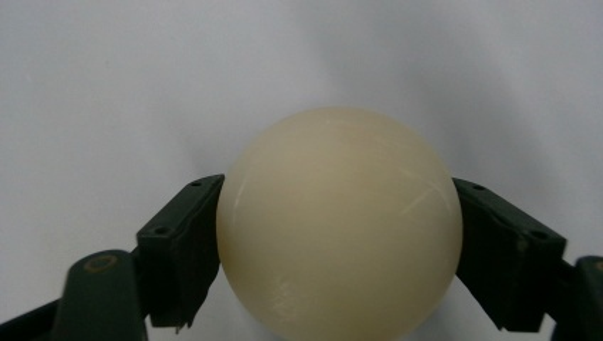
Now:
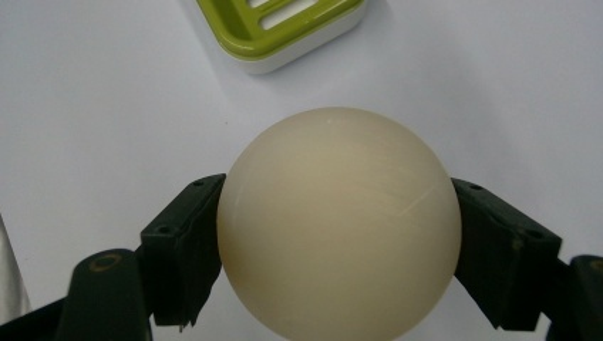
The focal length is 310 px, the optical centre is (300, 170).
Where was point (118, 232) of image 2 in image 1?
out of view
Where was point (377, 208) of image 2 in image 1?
moved
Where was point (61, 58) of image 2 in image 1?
out of view
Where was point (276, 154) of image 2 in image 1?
moved
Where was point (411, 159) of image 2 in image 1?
moved
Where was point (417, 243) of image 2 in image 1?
moved
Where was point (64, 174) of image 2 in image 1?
out of view
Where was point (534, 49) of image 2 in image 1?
out of view
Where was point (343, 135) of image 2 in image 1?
moved
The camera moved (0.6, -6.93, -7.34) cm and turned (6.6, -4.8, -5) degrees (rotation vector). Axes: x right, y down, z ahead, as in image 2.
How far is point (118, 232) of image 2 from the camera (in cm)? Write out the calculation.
Match in image 1: out of view, so can't triangulate
Depth by eye ≈ 19.9 cm
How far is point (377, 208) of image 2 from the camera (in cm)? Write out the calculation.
Match in image 1: it moved, so can't triangulate
Depth by eye ≈ 7.3 cm
